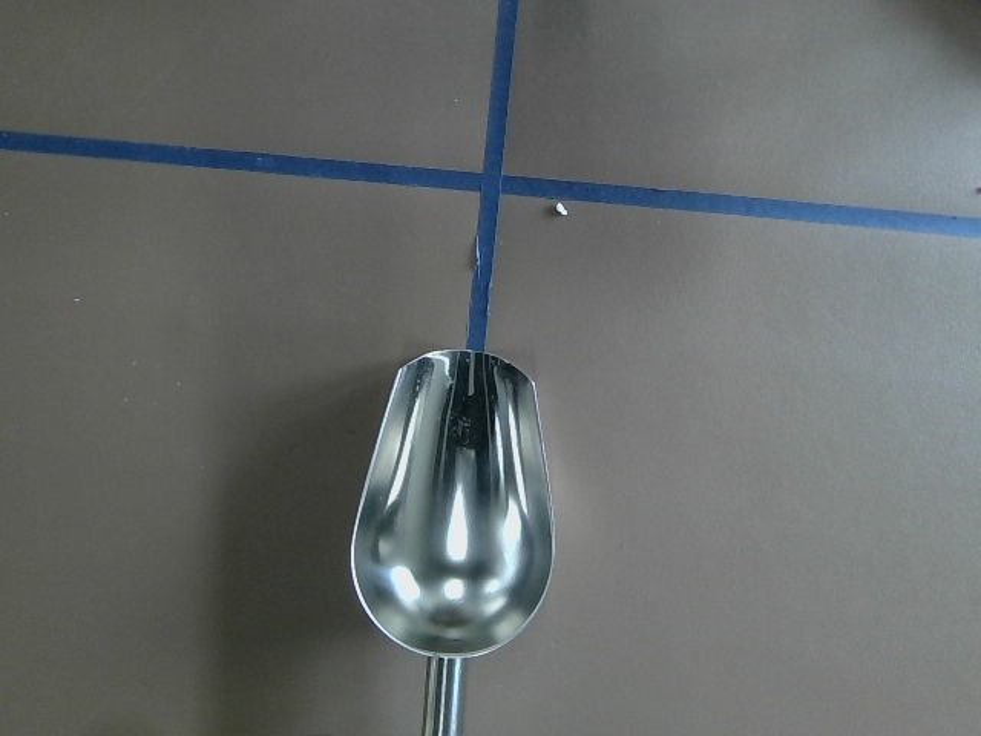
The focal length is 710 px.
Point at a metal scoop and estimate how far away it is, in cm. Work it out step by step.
Pixel: (451, 545)
Endpoints: (353, 542), (552, 542)
Size in pixels = 552 - 353 = 199 px
Real size ≈ 9.7 cm
Depth = focal length * real size / size in pixels = 710 * 9.7 / 199 = 34.6 cm
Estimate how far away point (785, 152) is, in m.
0.373
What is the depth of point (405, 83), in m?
0.373
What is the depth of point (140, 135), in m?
0.375
